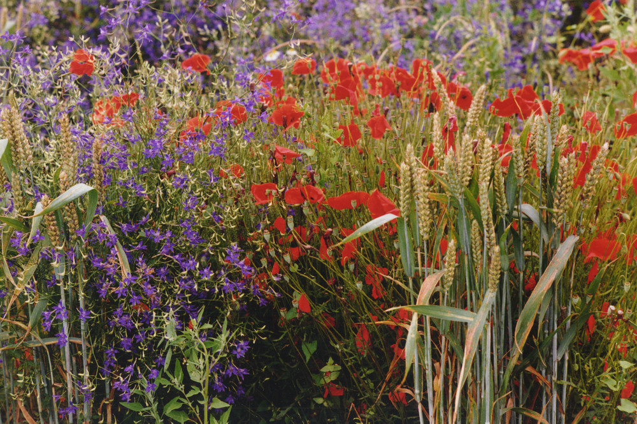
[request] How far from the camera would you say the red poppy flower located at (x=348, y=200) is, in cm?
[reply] 109
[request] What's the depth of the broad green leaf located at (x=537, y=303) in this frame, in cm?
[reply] 98
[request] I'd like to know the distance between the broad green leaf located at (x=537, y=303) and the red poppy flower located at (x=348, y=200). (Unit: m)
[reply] 0.27
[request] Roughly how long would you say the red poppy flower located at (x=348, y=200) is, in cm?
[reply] 5
